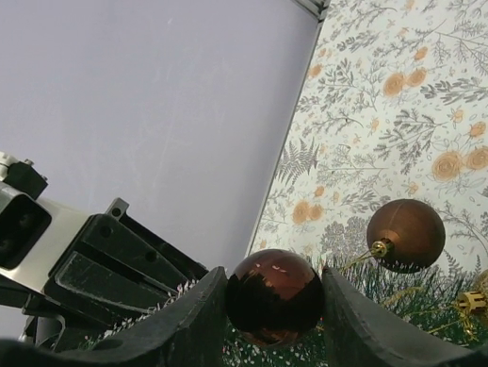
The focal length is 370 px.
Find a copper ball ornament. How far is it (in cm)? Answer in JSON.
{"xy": [274, 296], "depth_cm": 12.4}
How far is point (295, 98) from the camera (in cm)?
85.5
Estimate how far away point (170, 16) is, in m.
0.678
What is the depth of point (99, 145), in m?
0.658
